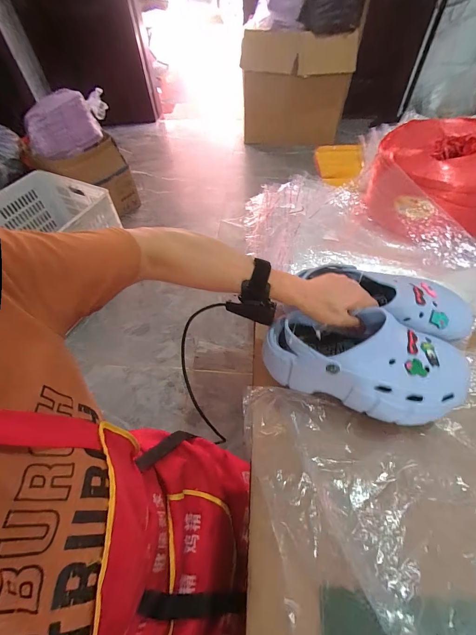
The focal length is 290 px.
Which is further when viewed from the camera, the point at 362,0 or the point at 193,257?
the point at 362,0

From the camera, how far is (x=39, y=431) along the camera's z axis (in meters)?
0.202

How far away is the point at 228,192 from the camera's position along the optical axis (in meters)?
2.054

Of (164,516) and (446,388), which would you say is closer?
(446,388)

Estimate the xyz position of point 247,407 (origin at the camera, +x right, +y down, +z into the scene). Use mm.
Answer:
(14, 126, 411)

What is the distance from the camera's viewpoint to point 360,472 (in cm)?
34.6

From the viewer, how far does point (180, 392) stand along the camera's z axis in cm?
121.2

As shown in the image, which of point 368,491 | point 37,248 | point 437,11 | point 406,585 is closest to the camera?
point 37,248

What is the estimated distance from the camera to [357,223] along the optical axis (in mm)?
575

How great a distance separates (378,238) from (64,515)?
0.609 meters

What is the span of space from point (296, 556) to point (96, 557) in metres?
0.203

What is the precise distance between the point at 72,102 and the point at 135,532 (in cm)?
190.5

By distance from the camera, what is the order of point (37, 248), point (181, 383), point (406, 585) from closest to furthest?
point (37, 248) → point (406, 585) → point (181, 383)

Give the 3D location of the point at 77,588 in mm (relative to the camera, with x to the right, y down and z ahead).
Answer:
(-102, 172, 187)

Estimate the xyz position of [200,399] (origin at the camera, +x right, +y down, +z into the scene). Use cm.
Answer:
(-15.1, 32.5, 117.4)

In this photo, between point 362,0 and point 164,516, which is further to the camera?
point 362,0

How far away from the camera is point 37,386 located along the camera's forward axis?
21.9 centimetres

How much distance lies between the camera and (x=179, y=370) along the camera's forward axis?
1.267 metres

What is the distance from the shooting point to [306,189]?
2.248 feet

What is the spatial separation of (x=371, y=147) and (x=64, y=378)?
1014 millimetres

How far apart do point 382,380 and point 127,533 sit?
32.1cm

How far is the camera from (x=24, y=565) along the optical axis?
175mm

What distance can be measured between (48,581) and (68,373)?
5.38 inches
